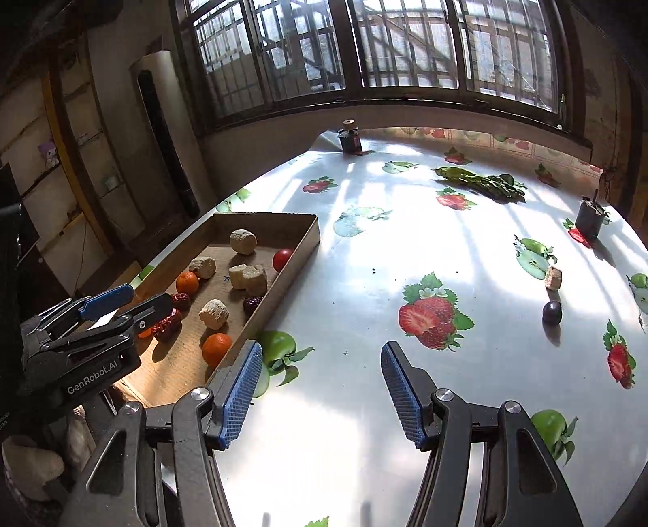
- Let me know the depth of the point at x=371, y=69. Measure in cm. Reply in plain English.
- 100.7 centimetres, roughly.
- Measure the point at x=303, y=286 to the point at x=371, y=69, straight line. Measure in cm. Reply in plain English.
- About 143.4 centimetres.
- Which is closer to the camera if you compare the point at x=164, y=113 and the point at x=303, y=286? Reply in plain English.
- The point at x=303, y=286 is the nearer one.
